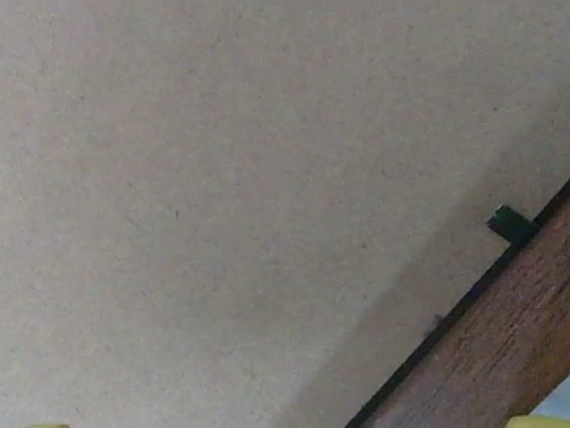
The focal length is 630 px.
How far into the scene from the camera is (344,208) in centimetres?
11.2

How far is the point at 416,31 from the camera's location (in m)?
0.104

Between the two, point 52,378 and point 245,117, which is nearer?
point 245,117

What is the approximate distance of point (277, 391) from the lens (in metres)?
0.121

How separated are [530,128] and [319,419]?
0.209 ft

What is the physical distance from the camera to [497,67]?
0.100 m

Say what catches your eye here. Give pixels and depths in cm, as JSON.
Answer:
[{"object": "plain brown backing board", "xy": [170, 115], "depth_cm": 12.1}]

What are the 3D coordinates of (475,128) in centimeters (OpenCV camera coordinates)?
(3.1, -1.4, 10.2)

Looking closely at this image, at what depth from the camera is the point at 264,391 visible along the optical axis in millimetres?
122

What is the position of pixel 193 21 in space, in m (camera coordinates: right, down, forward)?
(-0.017, -0.036, 0.117)

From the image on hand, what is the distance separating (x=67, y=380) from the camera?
0.139m

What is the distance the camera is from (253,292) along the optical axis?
120mm

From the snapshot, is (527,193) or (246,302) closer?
(527,193)

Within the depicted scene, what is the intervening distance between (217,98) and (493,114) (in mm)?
49

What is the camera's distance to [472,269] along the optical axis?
0.105m

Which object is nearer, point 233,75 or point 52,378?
point 233,75
